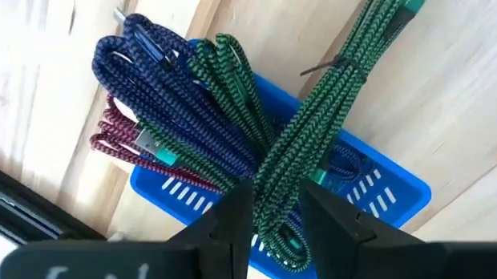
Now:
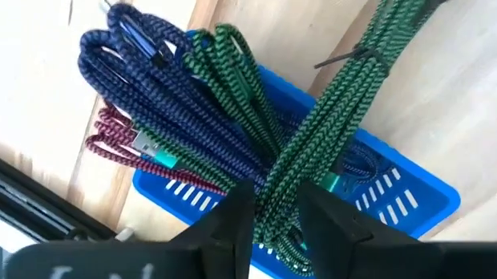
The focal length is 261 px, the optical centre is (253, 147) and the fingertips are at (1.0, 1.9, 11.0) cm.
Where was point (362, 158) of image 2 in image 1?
[346, 158]
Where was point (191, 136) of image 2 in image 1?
[191, 134]
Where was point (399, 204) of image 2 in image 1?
[380, 200]
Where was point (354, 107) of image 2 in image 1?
[336, 109]
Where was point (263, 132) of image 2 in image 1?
[257, 132]
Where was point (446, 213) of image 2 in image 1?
[420, 207]
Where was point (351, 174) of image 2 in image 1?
[336, 174]
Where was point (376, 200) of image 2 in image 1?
[359, 198]
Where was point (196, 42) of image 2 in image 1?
[199, 49]
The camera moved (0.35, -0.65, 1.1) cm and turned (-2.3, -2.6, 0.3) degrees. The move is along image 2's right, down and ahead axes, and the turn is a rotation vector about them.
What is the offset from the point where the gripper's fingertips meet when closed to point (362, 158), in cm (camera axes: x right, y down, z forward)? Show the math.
Match in image 1: (346, 158)
Lens distortion: small
Without the rotation = (346, 158) rotated by (2.3, 2.6, -0.3) degrees = (360, 147)
Shift in y = 147 - 158 = -11 px
Pixels from centre = 147 - 147 = 0 px
Depth = (focal length * move down - pixels from centre * move ahead) / shift = (261 * (-0.65) - 0 * 1.1) / (-11) = (-169.65 - 0) / (-11) = -169.65 / (-11) = 15.4 cm
Right of the camera = (x - centre x) * depth / focal length = (362 - 253) * 15.4 / 261 = 6.4 cm
Down from the camera = (y - centre y) * depth / focal length = (158 - 147) * 15.4 / 261 = 0.6 cm
Offset = (right, down, depth) - fingertips = (6.4, 0.6, 15.4) - (1.0, 1.9, 11.0) = (5.4, -1.3, 4.4) cm
Would the fingertips close on that exact spot? no
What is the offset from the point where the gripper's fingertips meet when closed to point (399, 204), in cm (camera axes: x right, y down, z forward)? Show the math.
Match in image 1: (380, 200)
Lens distortion: small
Without the rotation = (380, 200) rotated by (2.3, 2.6, -0.3) degrees = (394, 190)
Shift in y = 190 - 204 = -14 px
Pixels from centre = 190 - 147 = 43 px
Depth = (focal length * move down - pixels from centre * move ahead) / shift = (261 * (-0.65) - 43 * 1.1) / (-14) = (-169.65 - 47.3) / (-14) = -216.95 / (-14) = 15.5 cm
Right of the camera = (x - centre x) * depth / focal length = (399 - 253) * 15.5 / 261 = 8.7 cm
Down from the camera = (y - centre y) * depth / focal length = (204 - 147) * 15.5 / 261 = 3.4 cm
Offset = (right, down, depth) - fingertips = (8.7, 3.4, 15.5) - (1.0, 1.9, 11.0) = (7.7, 1.5, 4.5) cm
Would the fingertips close on that exact spot? no
